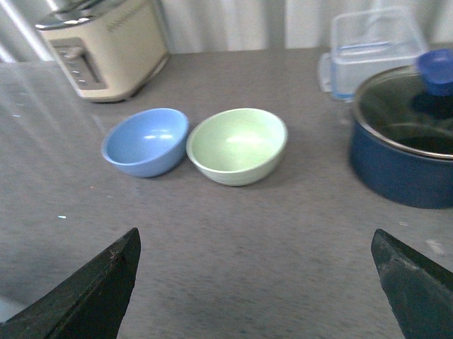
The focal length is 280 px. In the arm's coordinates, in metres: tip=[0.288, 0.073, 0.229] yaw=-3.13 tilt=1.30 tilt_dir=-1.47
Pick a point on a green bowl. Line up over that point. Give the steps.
Green bowl: pixel (237, 145)
Spot straight below the gripper: below the picture
Gap right in the picture ≈ -0.053 m
Gap up in the picture ≈ 0.270 m
Picture right, in the arm's axes = (cos(yaw), sin(yaw)) = (cos(-3.13), sin(-3.13)) = (-1.000, -0.012)
Picture up, in the arm's axes = (-sin(yaw), cos(yaw)) = (0.012, -1.000)
Move = gap right · picture right + gap up · picture up = -0.053 · (-1.000, -0.012) + 0.270 · (0.012, -1.000) = (0.056, -0.269) m
Target = tip + move = (0.288, 0.073) + (0.056, -0.269) = (0.344, -0.196) m
Distance to move = √(0.056² + (-0.269)²) = 0.275 m
Lined up already (within 0.02 m)? 0.275 ≥ 0.02, so no
